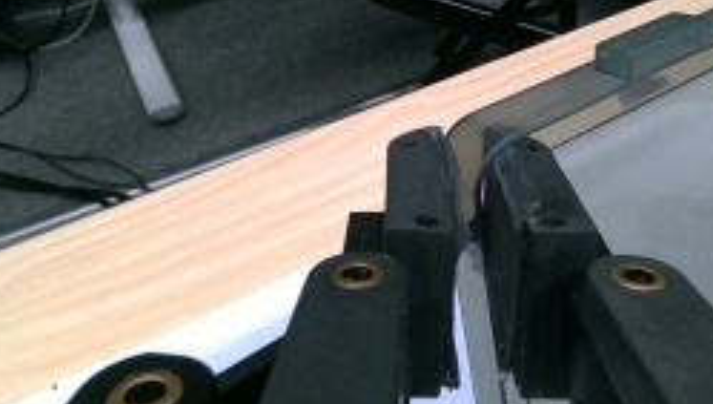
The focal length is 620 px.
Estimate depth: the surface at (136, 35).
146.7 cm

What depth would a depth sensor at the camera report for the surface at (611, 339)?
6.2 cm

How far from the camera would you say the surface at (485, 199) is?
9.5 cm

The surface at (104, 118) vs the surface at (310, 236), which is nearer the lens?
The surface at (310, 236)

